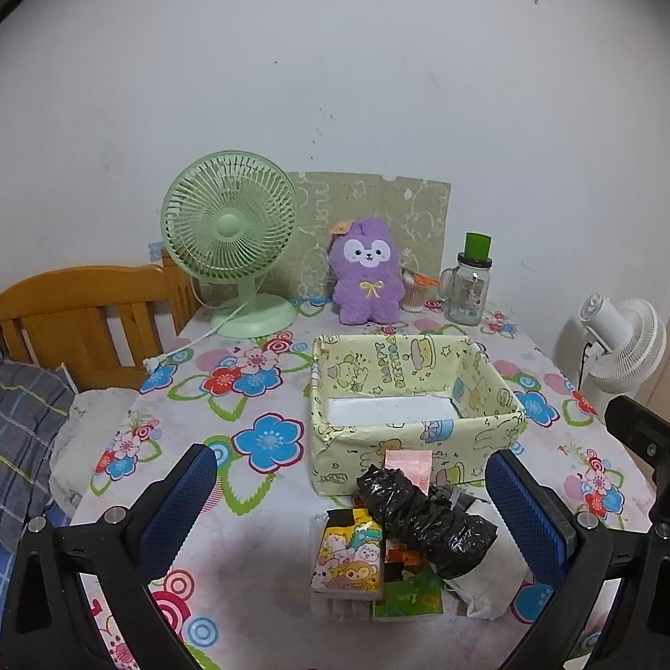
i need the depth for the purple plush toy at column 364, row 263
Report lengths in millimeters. approx. 589 millimeters
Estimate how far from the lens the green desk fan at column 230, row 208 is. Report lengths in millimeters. approx. 402 millimeters
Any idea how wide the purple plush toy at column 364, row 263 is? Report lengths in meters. approx. 0.128 meters
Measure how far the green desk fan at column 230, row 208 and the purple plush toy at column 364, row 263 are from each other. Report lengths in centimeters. approx. 27.4 centimeters
